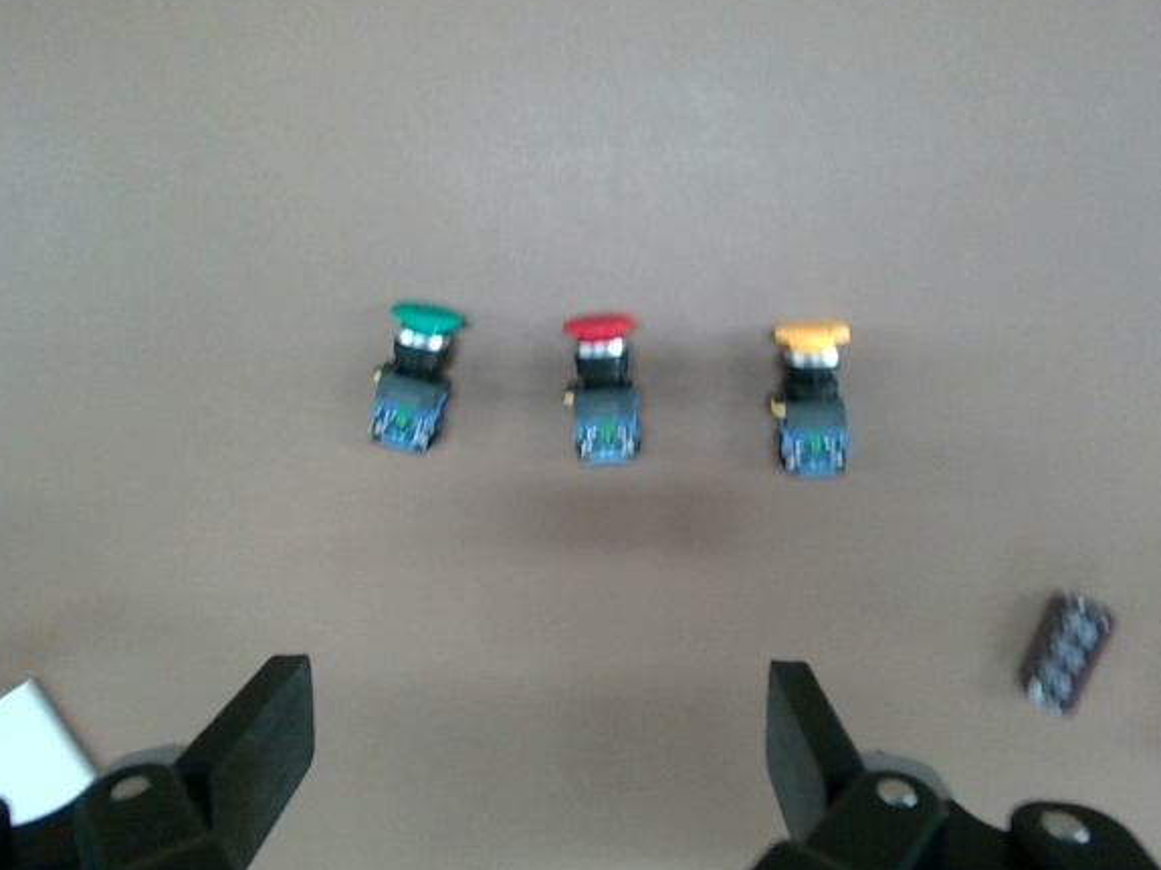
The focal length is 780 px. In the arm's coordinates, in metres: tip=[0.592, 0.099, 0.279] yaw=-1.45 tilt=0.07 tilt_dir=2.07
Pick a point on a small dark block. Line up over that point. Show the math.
Small dark block: at (1065, 653)
Spot straight below the gripper: (606, 438)
Offset right in the picture ≈ 0.256 m
Offset up in the picture ≈ -0.127 m
Picture right, in the arm's axes = (cos(yaw), sin(yaw)) = (cos(-1.45), sin(-1.45)) = (0.121, -0.993)
Picture up, in the arm's axes = (-sin(yaw), cos(yaw)) = (0.993, 0.121)
Move = offset right · picture right + offset up · picture up = 0.256 · (0.121, -0.993) + (-0.127) · (0.993, 0.121) = (-0.095, -0.270) m
New position = tip + move = (0.592, 0.099) + (-0.095, -0.270) = (0.497, -0.171) m
Distance to move = √((-0.095)² + (-0.270)²) = 0.286 m
Lined up to begin with (within 0.02 m)? 0.286 ≥ 0.02, so no
